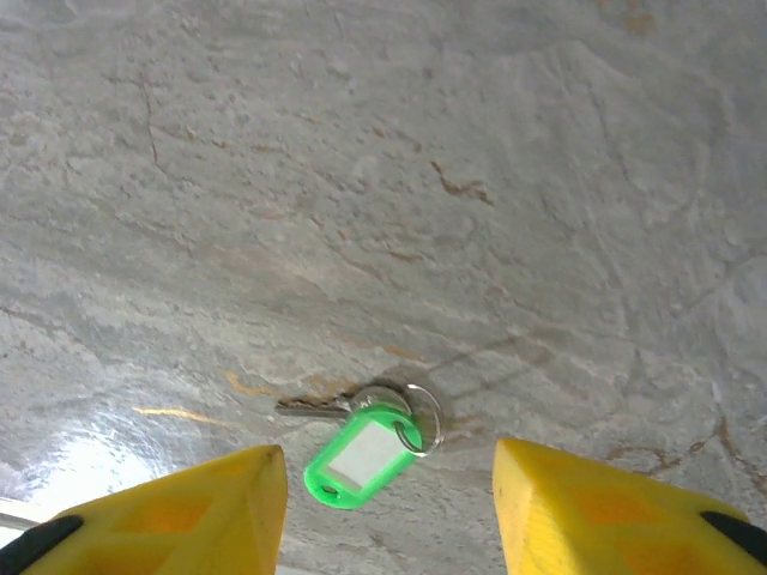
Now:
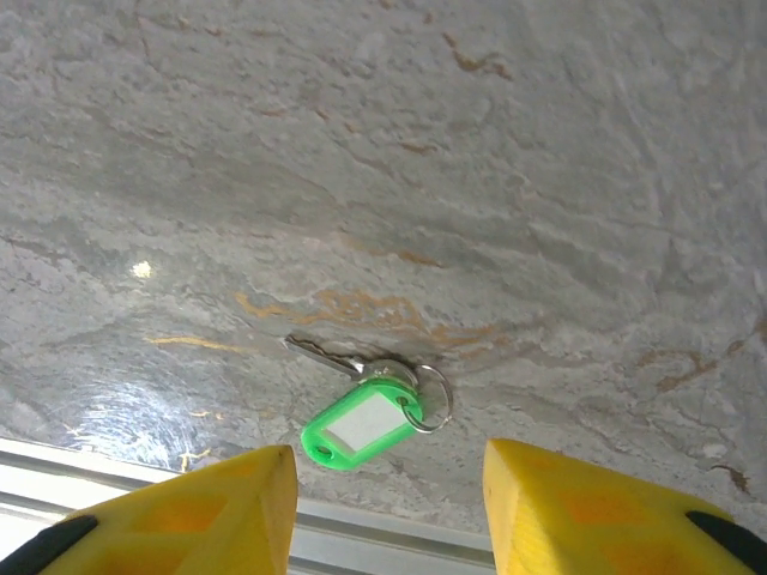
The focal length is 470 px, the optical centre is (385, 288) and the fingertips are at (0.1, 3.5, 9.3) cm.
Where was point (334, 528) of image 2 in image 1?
out of view
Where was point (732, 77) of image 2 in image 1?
[688, 217]
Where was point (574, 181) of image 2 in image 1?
[549, 294]
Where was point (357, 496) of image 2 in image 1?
[337, 567]
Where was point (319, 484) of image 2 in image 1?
[299, 554]
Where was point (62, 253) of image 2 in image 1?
[59, 325]
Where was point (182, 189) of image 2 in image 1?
[181, 277]
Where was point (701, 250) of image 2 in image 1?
[664, 361]
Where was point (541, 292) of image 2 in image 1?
[517, 389]
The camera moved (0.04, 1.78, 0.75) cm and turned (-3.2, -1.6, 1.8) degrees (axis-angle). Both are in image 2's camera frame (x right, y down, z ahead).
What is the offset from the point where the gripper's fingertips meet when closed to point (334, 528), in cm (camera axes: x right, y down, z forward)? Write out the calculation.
Match in image 1: out of view, so can't triangulate
Depth: about 17.9 cm
Right of the camera: about -1.9 cm
Down from the camera: about 9.3 cm
Offset = (right, down, depth) - fingertips = (-1.9, 9.3, 17.9) - (0.1, 3.5, 9.3) = (-2.0, 5.8, 8.6) cm
If I closed now, would that point be between the fingertips? no
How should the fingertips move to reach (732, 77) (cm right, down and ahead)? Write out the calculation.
Match in image 1: (688, 217)
Lens distortion: small
With the camera's turn undone = (688, 217) rotated by (3.2, 1.6, -1.8) degrees = (707, 178)
Shift in y = 178 - 77 = 101 px
Pixels from centre = 178 - 288 = -110 px
Depth = (focal length * move down - pixels from centre * move ahead) / shift = (470 * 1.78 - (-110) * 0.75) / 101 = (836.6 - (-82.5)) / 101 = 919.1 / 101 = 9.1 cm
Right of the camera = (x - centre x) * depth / focal length = (732 - 385) * 9.1 / 470 = 6.7 cm
Down from the camera = (y - centre y) * depth / focal length = (77 - 288) * 9.1 / 470 = -4.1 cm
Offset = (right, down, depth) - fingertips = (6.7, -4.1, 9.1) - (0.1, 3.5, 9.3) = (6.6, -7.6, -0.2) cm
If I closed now, would that point be between the fingertips? no
